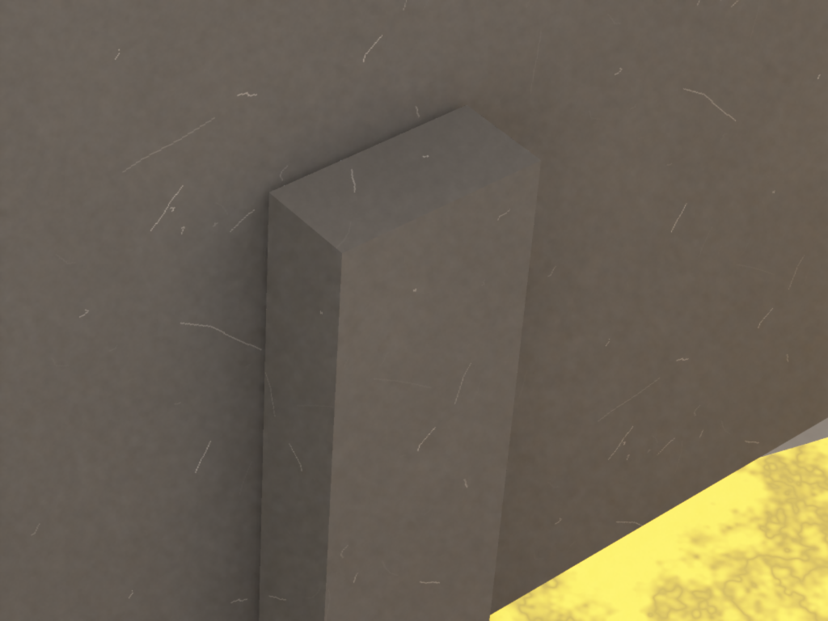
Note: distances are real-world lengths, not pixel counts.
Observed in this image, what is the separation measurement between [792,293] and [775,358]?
2.4 cm

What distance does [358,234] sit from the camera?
0.516m

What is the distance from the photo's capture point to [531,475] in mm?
662

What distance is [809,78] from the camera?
645 mm

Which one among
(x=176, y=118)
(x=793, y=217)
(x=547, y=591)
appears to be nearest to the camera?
(x=176, y=118)

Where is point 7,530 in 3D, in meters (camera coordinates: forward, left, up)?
(0.532, 0.087, -0.047)

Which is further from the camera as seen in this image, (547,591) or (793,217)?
(547,591)

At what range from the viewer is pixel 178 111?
0.496 metres

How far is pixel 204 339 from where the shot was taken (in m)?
0.541

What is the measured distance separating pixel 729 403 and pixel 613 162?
13.0 cm

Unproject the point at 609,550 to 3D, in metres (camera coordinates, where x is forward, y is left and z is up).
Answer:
(0.842, -0.066, -0.081)

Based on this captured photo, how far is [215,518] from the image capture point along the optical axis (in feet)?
1.901

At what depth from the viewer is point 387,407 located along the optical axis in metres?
0.553

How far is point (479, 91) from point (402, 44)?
3.2 centimetres

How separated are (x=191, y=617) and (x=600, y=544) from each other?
15.6cm

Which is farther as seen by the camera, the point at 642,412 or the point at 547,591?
the point at 547,591

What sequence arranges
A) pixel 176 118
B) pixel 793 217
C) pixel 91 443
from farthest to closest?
pixel 793 217, pixel 91 443, pixel 176 118

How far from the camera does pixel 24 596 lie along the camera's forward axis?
548 mm

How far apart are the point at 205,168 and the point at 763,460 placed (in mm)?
413

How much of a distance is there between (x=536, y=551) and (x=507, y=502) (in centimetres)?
3.0

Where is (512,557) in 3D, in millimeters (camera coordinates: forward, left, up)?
(679, -27, -68)

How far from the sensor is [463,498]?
59.5 cm

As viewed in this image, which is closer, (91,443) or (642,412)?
(91,443)
